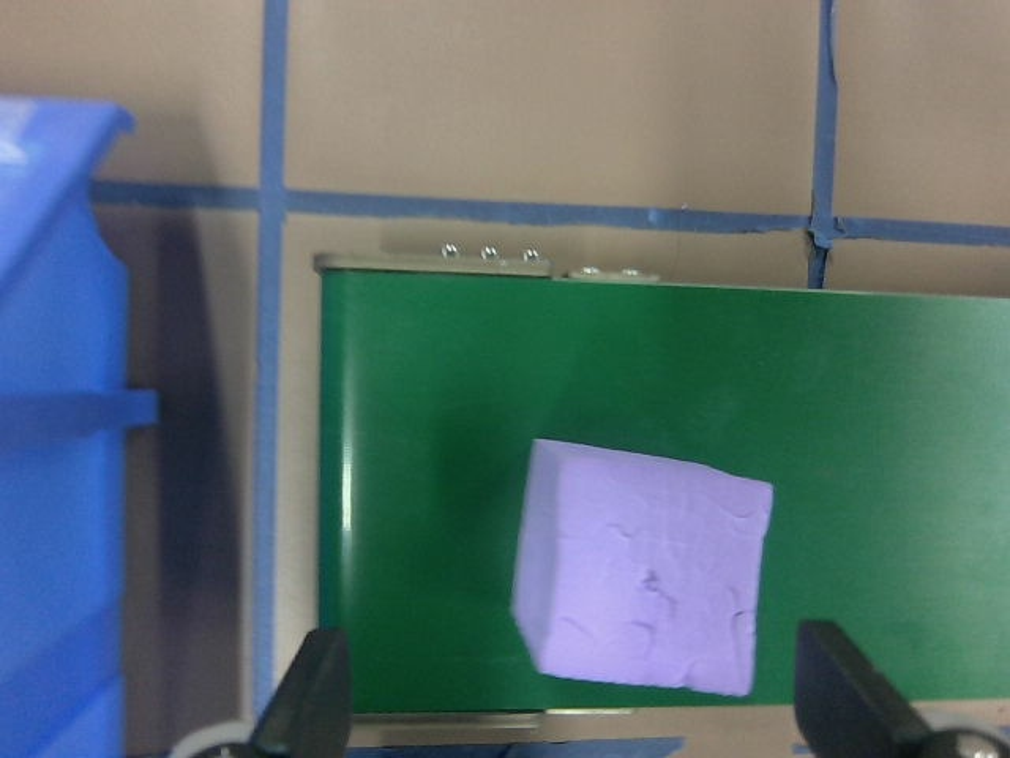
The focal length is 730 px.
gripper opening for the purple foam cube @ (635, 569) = 3.0 in
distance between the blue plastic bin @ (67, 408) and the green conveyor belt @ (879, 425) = 11.0 in
